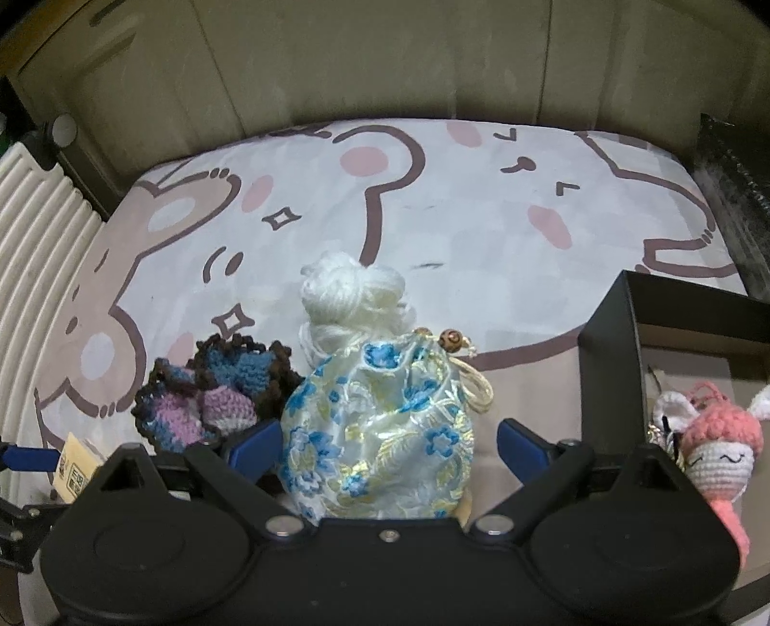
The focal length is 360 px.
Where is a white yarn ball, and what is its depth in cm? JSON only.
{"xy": [351, 303], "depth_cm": 18.2}
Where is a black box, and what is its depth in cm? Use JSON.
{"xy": [648, 314], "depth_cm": 16.9}
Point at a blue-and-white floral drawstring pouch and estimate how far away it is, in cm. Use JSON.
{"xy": [389, 468], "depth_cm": 10.3}
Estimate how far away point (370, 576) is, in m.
0.05
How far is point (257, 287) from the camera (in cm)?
25.4
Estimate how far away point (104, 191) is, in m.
0.42
